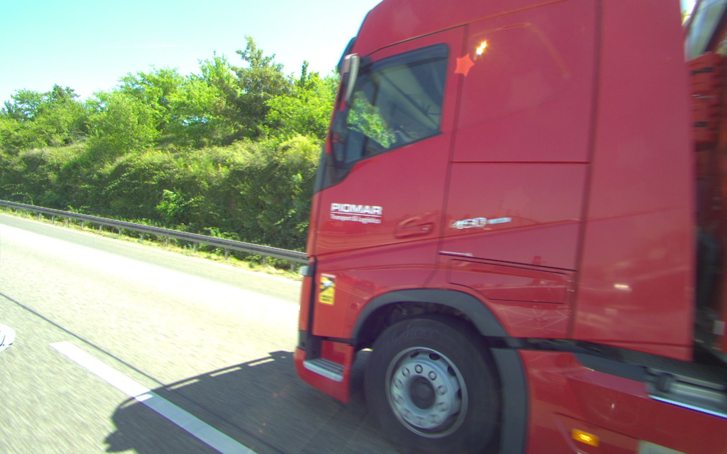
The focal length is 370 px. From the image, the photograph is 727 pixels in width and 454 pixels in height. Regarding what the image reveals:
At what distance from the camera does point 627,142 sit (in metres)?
2.03

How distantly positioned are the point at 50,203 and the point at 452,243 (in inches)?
1339

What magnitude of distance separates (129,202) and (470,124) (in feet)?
84.0

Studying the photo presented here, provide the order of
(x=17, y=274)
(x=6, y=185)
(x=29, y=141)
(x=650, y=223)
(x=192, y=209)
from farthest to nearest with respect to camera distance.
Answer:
(x=29, y=141) > (x=6, y=185) > (x=192, y=209) > (x=17, y=274) > (x=650, y=223)

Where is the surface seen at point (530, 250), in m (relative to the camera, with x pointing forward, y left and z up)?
(2.25, -1.00, -0.08)

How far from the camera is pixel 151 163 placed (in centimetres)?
2256

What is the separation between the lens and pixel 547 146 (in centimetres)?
225

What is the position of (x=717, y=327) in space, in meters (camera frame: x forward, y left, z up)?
(1.83, -1.72, -0.43)

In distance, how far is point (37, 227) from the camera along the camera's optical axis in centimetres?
1811

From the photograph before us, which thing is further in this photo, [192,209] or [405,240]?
[192,209]

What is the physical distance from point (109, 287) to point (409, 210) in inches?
263

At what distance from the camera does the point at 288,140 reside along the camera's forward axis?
1846 centimetres

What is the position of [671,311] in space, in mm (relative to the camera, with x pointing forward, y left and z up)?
(1900, -1556, -362)

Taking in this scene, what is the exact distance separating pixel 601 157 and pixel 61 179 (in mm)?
36448

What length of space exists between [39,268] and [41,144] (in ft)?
108

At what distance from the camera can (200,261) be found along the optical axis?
13035 millimetres

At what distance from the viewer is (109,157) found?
87.6 ft

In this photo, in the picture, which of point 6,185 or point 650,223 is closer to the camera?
point 650,223

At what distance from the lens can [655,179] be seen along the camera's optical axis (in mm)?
1969

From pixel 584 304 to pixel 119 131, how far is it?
31902 mm

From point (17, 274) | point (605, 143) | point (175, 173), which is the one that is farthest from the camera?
point (175, 173)

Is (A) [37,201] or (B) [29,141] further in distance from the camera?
(B) [29,141]

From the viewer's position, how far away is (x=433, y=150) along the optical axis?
245cm
